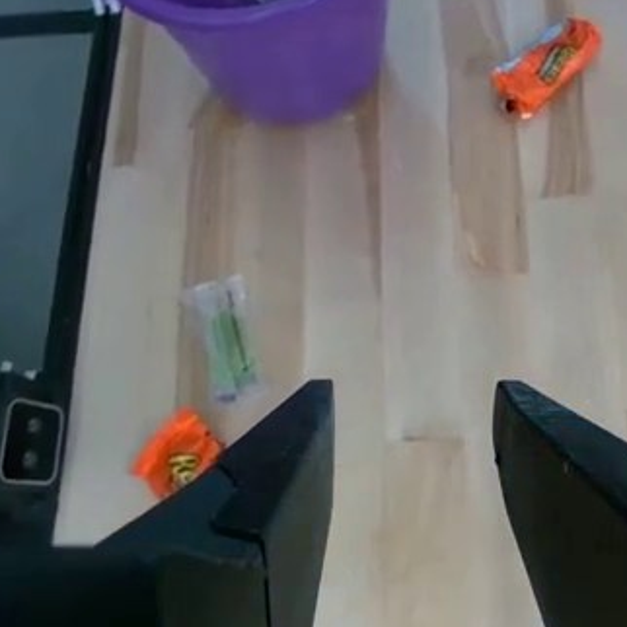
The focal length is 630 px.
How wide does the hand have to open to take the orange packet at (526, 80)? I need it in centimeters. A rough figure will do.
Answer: 3
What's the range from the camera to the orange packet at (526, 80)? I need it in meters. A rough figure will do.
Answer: 0.39
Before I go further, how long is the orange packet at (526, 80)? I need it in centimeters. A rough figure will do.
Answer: 8
